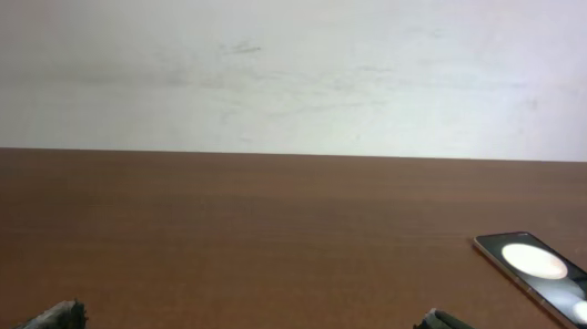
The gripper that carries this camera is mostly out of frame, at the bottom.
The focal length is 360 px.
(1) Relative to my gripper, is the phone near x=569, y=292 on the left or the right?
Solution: right
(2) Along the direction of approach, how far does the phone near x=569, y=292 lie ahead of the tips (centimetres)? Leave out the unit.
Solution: 18.7
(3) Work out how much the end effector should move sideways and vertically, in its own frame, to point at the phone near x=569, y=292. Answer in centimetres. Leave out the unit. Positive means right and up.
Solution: (28.7, -14.9)
